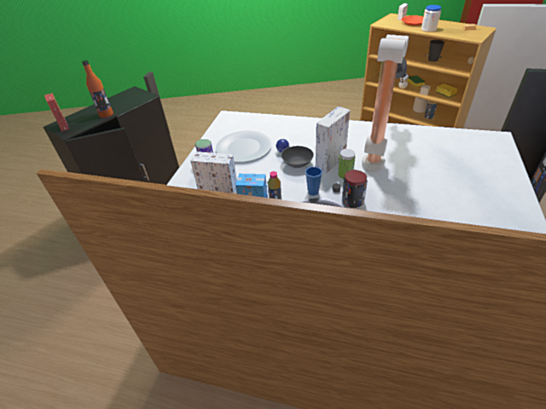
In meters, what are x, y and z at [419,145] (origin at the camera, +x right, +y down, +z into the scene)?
(0.679, -0.275, 1.692)

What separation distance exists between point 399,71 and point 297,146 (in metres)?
0.556

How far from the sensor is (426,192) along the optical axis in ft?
4.743

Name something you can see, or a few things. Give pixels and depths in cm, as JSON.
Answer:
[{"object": "bottle", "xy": [274, 186], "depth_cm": 137.9}, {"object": "bowl", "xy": [297, 156], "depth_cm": 167.1}, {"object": "box", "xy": [331, 138], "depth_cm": 147.9}, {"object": "cup", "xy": [313, 181], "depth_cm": 141.3}]

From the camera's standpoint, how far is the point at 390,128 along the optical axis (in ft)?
5.960

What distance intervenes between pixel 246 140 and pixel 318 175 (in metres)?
0.515

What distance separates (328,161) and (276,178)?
0.285 meters

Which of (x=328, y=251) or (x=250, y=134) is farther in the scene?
(x=250, y=134)

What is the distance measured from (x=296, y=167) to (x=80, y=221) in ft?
2.860

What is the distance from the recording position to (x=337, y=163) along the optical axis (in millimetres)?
1621

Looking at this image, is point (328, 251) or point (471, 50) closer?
point (328, 251)

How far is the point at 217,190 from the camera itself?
144.0cm

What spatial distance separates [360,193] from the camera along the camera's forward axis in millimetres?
1353

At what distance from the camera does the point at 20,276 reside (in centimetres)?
225.5

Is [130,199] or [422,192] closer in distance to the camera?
[130,199]

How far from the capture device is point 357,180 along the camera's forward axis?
1331mm

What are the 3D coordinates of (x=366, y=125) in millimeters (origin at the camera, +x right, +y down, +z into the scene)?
(473, -400, 1848)

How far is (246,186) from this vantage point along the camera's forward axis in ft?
4.177
